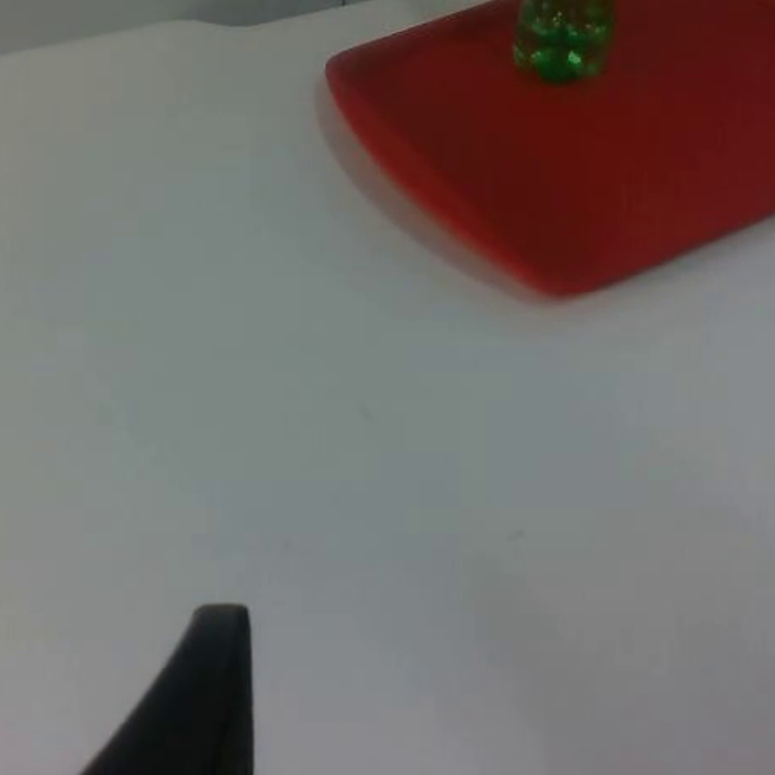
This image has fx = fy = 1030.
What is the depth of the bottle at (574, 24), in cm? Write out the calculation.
Actual size: about 5.8 cm
Edges: (519, 17), (612, 29)
Size in the image = sqrt((612 - 519)^2 + (29 - 17)^2) = 94 px
Depth = focal length * actual size / size in the image = 1030 * 5.8 / 94 = 63.6 cm
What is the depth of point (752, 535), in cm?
45.4
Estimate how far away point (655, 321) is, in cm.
53.9
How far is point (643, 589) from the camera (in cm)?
43.8
